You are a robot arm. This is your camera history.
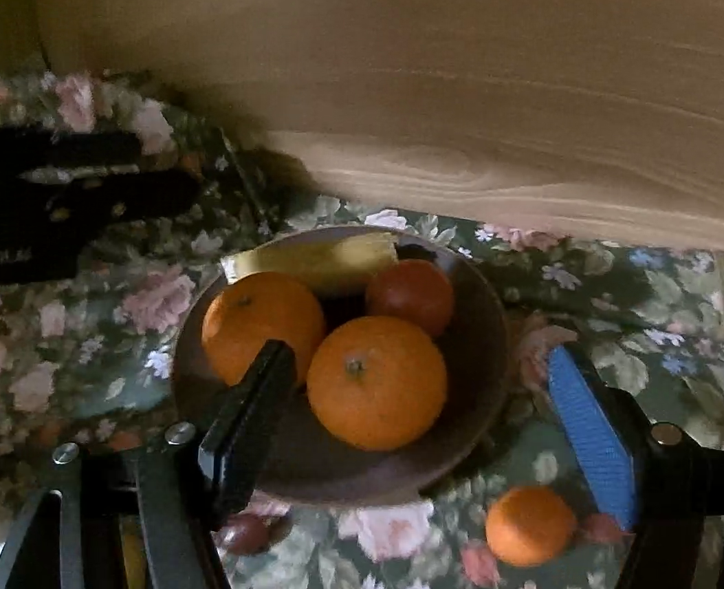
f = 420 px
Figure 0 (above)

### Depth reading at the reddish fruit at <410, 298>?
Approximately 21.5 centimeters.

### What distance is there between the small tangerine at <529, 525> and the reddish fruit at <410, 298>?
Approximately 12.3 centimeters.

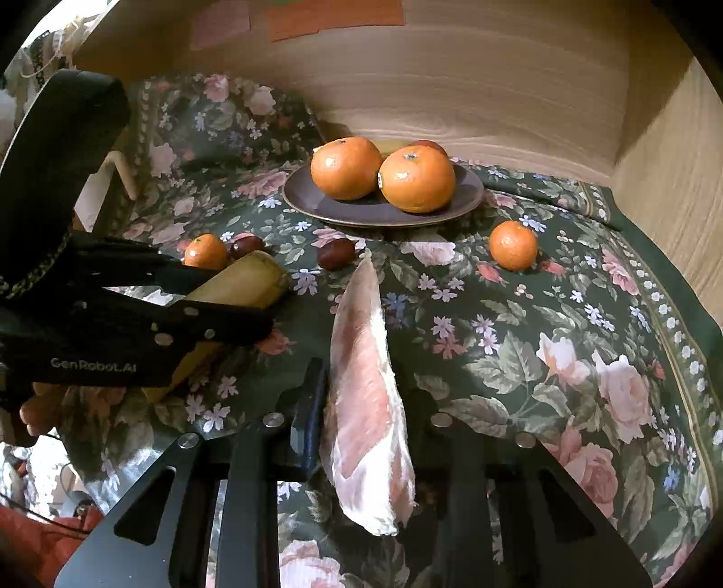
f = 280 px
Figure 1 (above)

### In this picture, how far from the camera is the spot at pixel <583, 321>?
Approximately 13.4 centimeters.

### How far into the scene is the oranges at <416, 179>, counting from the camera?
Approximately 19.3 centimeters.

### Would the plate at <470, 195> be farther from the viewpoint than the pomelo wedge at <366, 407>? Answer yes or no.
Yes.

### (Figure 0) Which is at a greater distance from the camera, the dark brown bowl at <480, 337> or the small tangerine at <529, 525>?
The dark brown bowl.

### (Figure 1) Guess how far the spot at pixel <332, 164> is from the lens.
Approximately 21.6 centimeters.

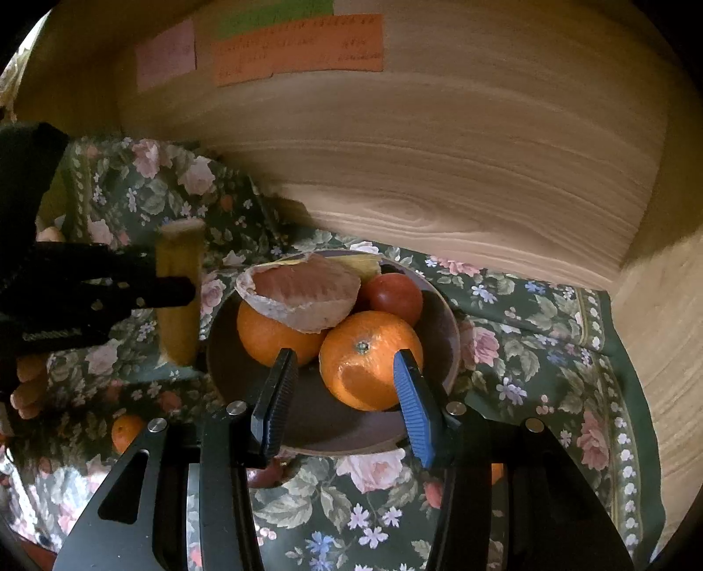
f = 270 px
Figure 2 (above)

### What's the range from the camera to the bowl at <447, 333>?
Approximately 19.8 centimeters.

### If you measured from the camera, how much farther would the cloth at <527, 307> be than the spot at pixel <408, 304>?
Approximately 4.1 centimeters.

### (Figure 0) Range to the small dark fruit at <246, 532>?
Approximately 16.9 centimeters.

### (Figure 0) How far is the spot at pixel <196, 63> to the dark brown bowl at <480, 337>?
Approximately 31.8 centimeters.

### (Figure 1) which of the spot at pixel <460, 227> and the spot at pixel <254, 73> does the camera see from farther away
The spot at pixel <254, 73>.

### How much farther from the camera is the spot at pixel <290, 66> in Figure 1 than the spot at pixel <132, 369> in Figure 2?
12.1 centimeters.

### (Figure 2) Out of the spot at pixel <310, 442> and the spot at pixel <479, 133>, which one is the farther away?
The spot at pixel <479, 133>.

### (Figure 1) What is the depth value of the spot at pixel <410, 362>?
Approximately 13.1 centimeters.

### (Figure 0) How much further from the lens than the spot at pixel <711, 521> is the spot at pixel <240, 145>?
Approximately 22.1 centimeters.

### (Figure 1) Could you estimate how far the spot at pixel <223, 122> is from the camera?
Approximately 29.0 centimeters.

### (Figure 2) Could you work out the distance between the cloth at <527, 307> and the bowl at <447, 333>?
Approximately 11.0 centimeters.

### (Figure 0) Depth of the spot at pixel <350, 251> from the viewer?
Approximately 25.3 centimeters.

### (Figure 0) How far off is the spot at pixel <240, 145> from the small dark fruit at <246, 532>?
Approximately 31.1 centimeters.

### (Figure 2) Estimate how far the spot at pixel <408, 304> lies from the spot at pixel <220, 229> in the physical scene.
Approximately 22.0 centimeters.

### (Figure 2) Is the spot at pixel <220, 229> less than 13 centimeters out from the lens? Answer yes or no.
No.

